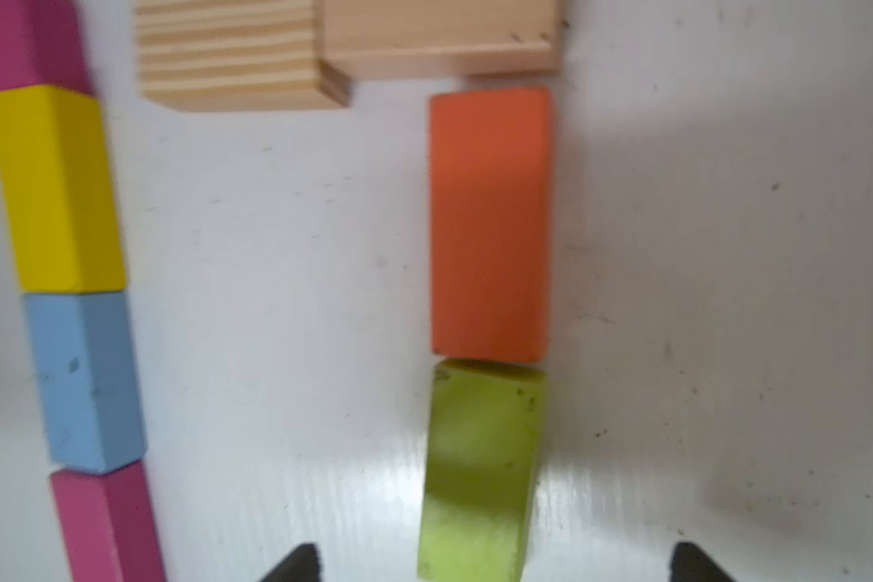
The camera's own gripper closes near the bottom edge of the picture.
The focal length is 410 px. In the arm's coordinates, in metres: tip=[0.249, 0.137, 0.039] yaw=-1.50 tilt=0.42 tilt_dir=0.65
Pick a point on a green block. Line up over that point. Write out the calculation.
Green block: pixel (479, 480)
Spot straight below the gripper: (509, 525)
Error right in the picture ≈ -0.008 m
Error up in the picture ≈ 0.012 m
Picture right, in the arm's axes = (cos(yaw), sin(yaw)) = (cos(-1.50), sin(-1.50)) = (0.071, -0.997)
Picture up, in the arm's axes = (-sin(yaw), cos(yaw)) = (0.997, 0.071)
Move = error right × picture right + error up × picture up = -0.008 × (0.071, -0.997) + 0.012 × (0.997, 0.071) = (0.011, 0.009) m
Target = tip + move = (0.249, 0.137) + (0.011, 0.009) = (0.260, 0.146) m
Length of the move = √(0.011² + 0.009²) = 0.014 m
Lined up to begin with (within 0.02 m)? 0.014 < 0.02, so yes
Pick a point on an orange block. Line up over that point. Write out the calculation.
Orange block: pixel (489, 224)
Spot straight below the gripper: (509, 525)
Error right in the picture ≈ -0.006 m
Error up in the picture ≈ 0.076 m
Picture right, in the arm's axes = (cos(yaw), sin(yaw)) = (cos(-1.50), sin(-1.50)) = (0.071, -0.997)
Picture up, in the arm's axes = (-sin(yaw), cos(yaw)) = (0.997, 0.071)
Move = error right × picture right + error up × picture up = -0.006 × (0.071, -0.997) + 0.076 × (0.997, 0.071) = (0.075, 0.011) m
Target = tip + move = (0.249, 0.137) + (0.075, 0.011) = (0.324, 0.148) m
Length of the move = √(0.075² + 0.011²) = 0.076 m
Lined up to begin with (within 0.02 m)? 0.076 ≥ 0.02, so no
